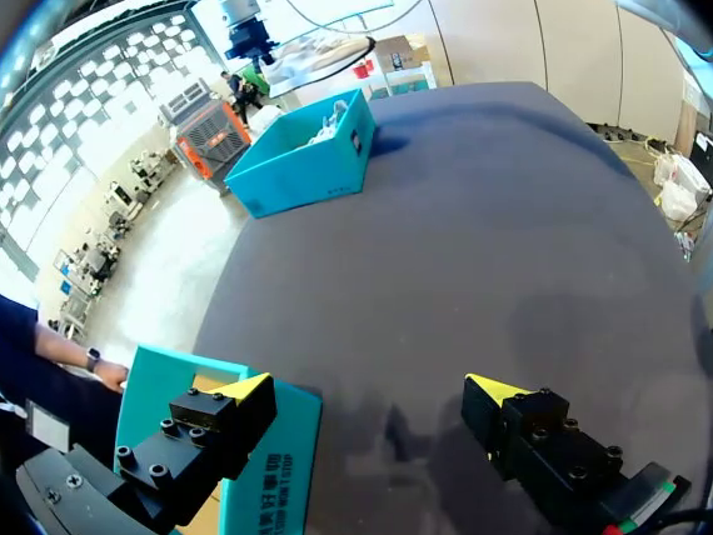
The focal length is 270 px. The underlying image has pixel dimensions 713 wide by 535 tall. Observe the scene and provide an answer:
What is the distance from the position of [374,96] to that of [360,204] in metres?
1.773

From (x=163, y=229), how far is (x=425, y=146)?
185.70 inches

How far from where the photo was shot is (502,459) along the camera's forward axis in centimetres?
5.8

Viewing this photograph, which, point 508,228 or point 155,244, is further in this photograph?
point 155,244

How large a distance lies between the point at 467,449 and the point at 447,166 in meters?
0.504

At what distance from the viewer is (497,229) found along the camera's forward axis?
0.370 metres

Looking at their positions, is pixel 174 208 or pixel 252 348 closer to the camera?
pixel 252 348

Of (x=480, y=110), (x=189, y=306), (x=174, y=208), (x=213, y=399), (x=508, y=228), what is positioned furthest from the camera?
(x=174, y=208)

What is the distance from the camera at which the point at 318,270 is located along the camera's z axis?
17.99 inches

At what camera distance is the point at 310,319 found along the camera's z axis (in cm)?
40.1

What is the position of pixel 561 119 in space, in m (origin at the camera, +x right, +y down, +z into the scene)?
(0.566, -0.431, 0.489)

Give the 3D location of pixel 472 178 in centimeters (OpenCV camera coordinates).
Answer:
(22.1, -17.6, 45.7)

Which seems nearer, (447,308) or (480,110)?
(447,308)

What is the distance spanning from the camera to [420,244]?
0.409 metres

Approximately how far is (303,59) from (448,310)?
1.848 ft

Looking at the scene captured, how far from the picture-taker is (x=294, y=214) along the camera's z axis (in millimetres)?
596

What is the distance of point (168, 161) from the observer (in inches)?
227.22

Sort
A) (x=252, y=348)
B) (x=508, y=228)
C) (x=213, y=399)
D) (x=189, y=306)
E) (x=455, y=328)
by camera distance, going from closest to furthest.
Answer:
(x=213, y=399) < (x=455, y=328) < (x=508, y=228) < (x=252, y=348) < (x=189, y=306)

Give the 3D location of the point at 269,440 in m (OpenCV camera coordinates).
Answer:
(-0.089, 0.170, 0.212)

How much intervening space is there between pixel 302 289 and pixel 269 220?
0.266 metres

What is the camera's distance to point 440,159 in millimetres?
527

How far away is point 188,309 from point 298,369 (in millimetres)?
2158

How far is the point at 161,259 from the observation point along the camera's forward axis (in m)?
2.939
